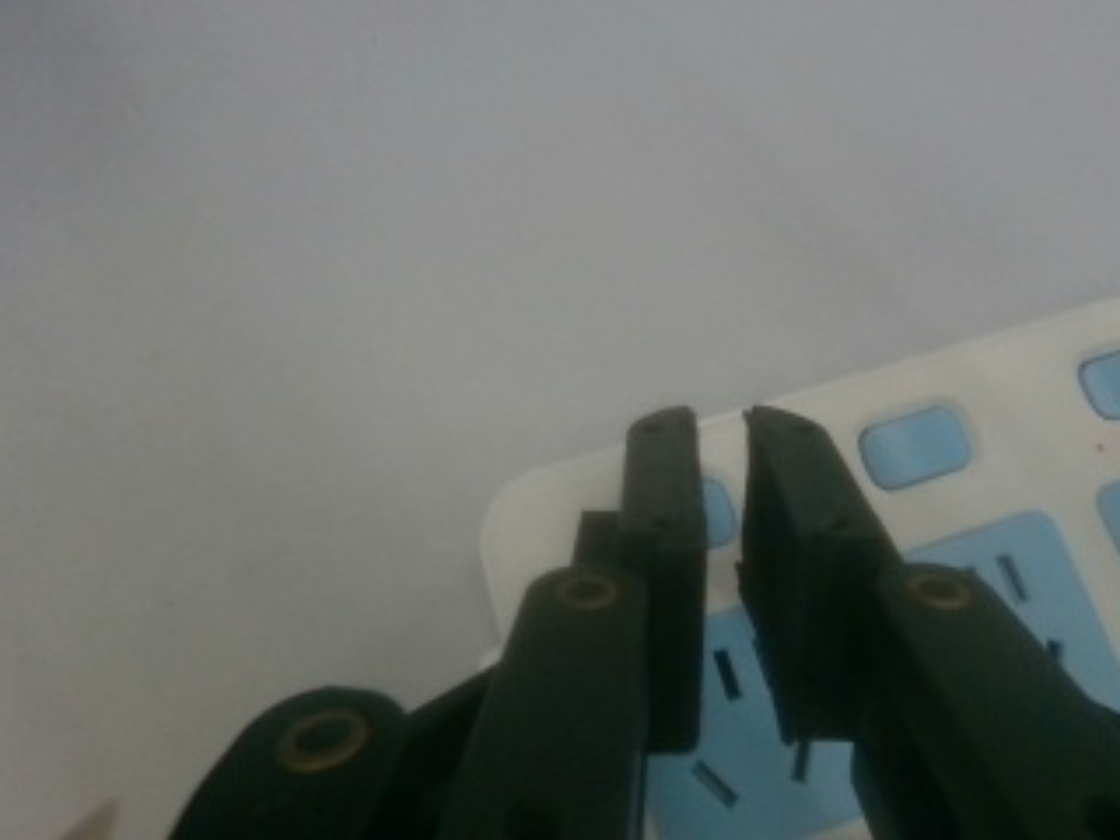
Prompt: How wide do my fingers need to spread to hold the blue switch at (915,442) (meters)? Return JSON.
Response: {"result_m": 0.012}

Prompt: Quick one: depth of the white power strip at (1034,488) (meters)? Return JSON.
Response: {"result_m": 0.128}

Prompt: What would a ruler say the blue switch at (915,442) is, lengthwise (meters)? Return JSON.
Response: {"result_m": 0.018}

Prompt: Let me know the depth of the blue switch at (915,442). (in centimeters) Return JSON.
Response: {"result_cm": 13.0}

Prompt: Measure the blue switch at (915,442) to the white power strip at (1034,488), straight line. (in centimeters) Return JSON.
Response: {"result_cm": 2.1}

